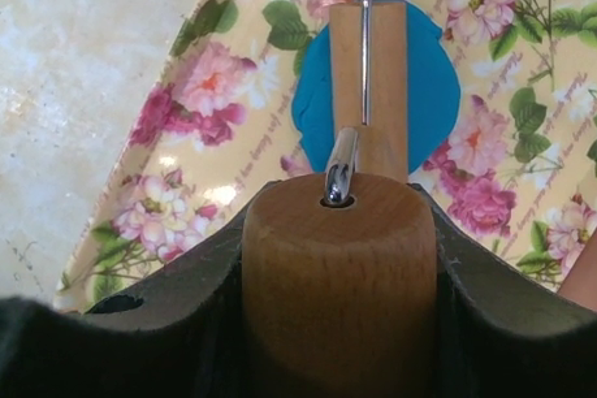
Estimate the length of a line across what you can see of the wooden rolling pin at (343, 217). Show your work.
Real size: about 3.4 cm
Opposite edges: (246, 217), (431, 217)
Size in the image = 431 - 246 = 185 px
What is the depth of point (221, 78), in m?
0.249
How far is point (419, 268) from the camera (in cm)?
9.8
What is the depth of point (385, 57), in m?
0.214
